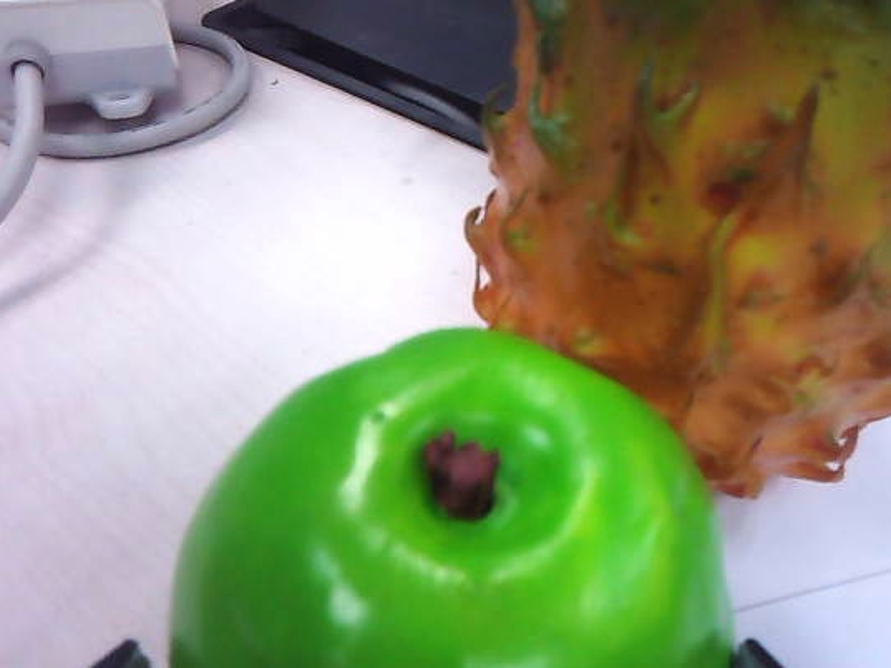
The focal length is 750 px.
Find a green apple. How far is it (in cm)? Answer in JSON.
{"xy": [453, 590], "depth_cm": 7.6}
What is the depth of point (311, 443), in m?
0.086
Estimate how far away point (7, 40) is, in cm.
21.1
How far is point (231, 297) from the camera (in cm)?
19.9
